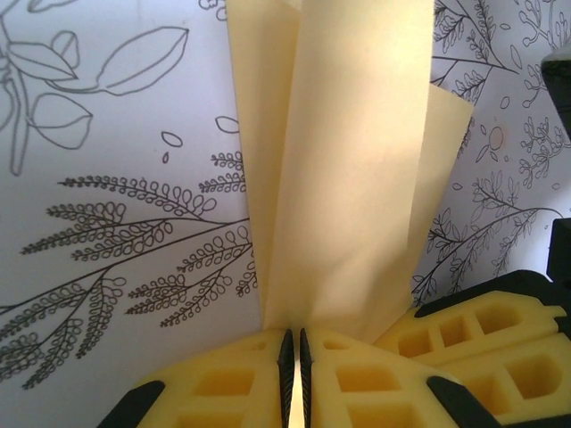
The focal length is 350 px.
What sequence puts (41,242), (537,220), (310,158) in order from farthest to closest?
(537,220) → (310,158) → (41,242)

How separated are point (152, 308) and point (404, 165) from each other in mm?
73

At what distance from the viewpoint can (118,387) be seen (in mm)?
73

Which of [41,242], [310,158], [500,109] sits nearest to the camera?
[41,242]

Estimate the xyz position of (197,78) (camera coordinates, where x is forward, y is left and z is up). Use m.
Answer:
(0.072, 0.019, 0.028)

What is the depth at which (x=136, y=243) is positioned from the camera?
0.07 m

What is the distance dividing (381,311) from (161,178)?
0.08 meters

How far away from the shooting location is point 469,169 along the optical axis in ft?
0.41

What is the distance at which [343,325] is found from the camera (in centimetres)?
10.1

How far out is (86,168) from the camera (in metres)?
0.06

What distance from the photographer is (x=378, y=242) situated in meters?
0.10

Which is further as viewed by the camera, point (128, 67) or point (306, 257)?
point (306, 257)

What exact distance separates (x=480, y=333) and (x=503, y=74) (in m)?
0.10

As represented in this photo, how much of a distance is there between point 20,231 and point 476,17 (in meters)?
0.14

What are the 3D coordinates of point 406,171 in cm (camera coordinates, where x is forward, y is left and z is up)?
(9.7, -3.3, 1.2)

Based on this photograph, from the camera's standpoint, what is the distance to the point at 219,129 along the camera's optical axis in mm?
76

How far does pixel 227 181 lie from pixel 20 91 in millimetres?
40

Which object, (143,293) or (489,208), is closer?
(143,293)

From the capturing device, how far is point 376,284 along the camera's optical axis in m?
0.10

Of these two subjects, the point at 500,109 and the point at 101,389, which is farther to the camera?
the point at 500,109

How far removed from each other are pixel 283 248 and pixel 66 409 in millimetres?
56

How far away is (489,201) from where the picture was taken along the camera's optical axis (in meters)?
0.14

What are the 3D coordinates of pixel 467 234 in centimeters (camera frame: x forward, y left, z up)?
(13.1, -6.8, -0.7)
